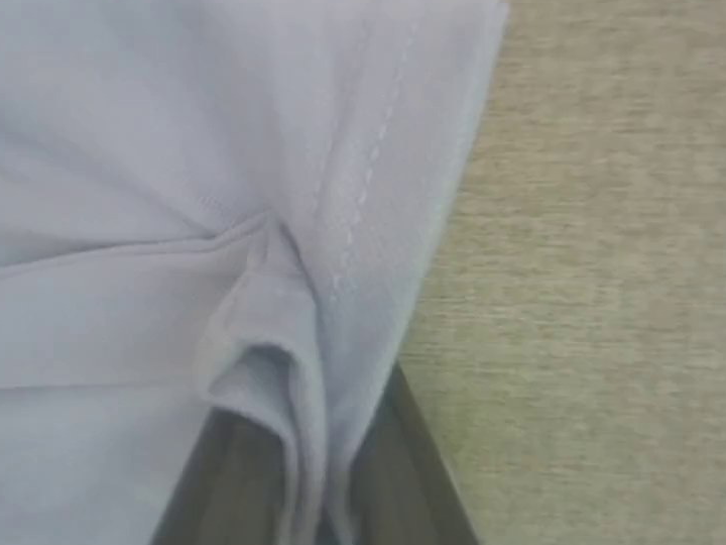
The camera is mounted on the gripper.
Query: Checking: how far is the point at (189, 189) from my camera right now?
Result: Approx. 10 cm
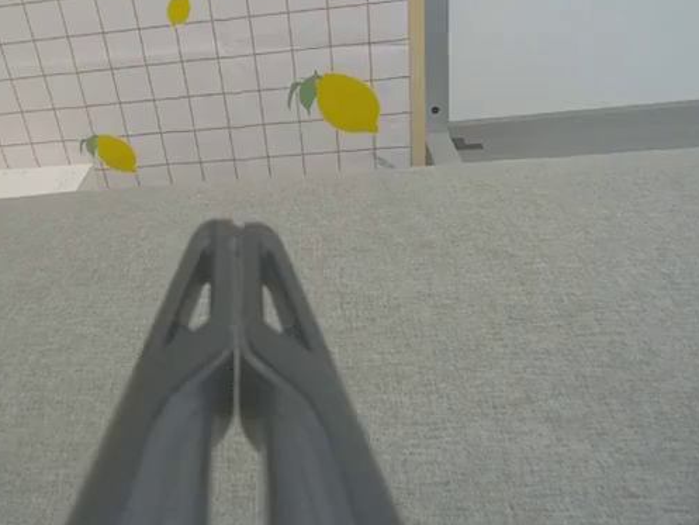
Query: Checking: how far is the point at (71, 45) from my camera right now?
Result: Approx. 79 cm
